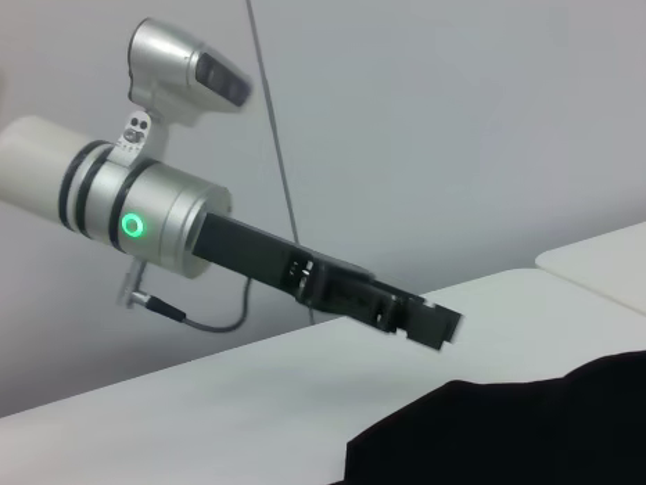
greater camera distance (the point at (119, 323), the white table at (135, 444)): the point at (119, 323)
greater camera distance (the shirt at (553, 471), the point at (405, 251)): the point at (405, 251)
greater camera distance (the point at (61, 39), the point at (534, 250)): the point at (534, 250)
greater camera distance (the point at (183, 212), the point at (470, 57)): the point at (470, 57)
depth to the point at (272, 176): 80.6 cm
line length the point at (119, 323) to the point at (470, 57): 42.3 cm
